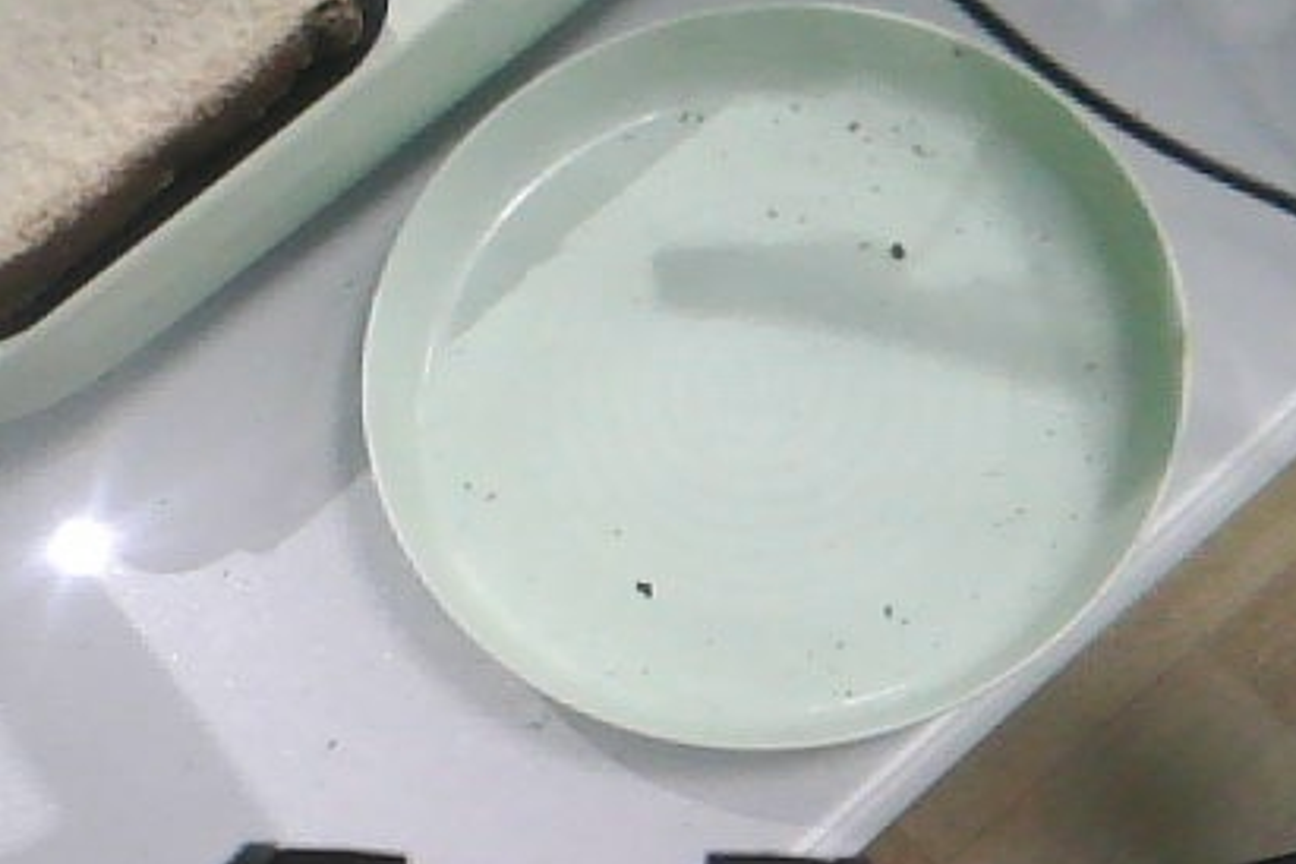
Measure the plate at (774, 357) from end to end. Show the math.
Actual size: about 18.4 cm
Edges: (367, 376), (1184, 376)
Size in the image = 1184 - 367 = 817 px
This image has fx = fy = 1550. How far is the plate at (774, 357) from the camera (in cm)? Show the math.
Depth = focal length * actual size / size in the image = 1550 * 18.4 / 817 = 34.9 cm
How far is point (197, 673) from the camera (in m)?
0.374
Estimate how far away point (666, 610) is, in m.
0.357
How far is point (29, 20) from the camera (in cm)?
33.6
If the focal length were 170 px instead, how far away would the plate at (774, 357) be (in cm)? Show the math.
Depth = focal length * actual size / size in the image = 170 * 18.4 / 817 = 3.8 cm
